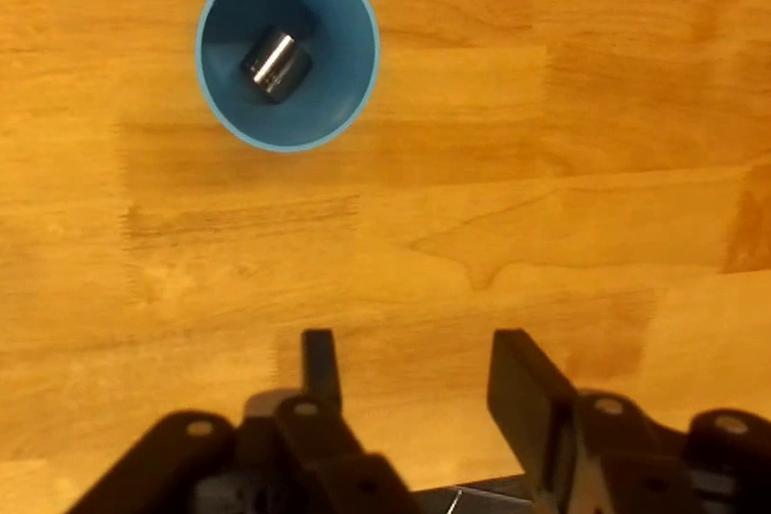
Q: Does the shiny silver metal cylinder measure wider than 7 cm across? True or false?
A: false
